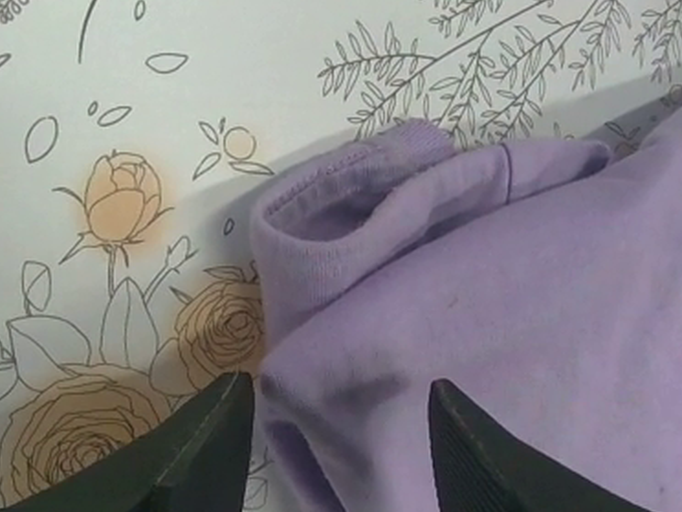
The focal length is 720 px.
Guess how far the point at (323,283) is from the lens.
152 mm

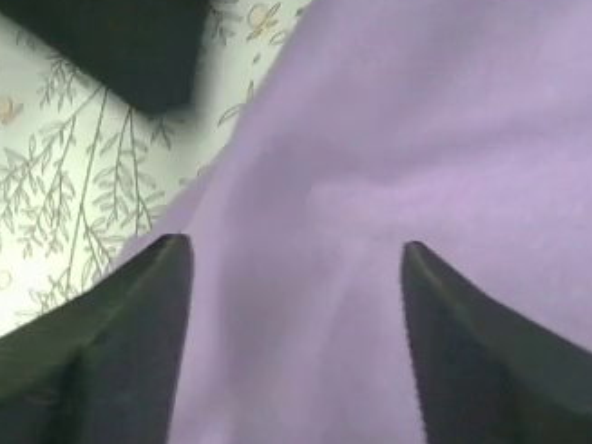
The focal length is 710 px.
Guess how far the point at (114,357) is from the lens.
92 mm

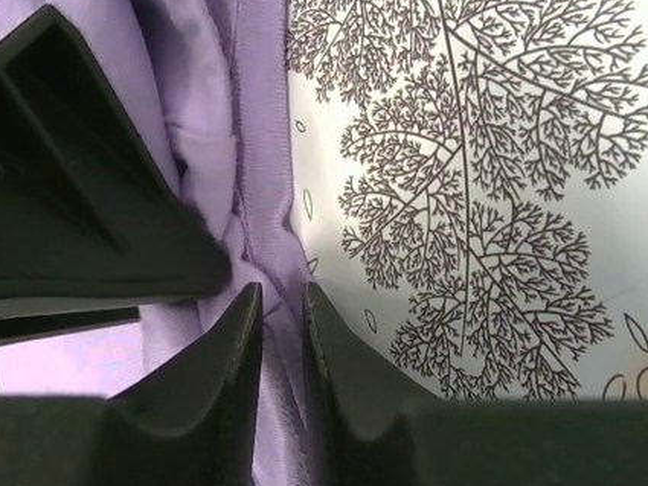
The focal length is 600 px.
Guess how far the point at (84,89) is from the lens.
127 mm

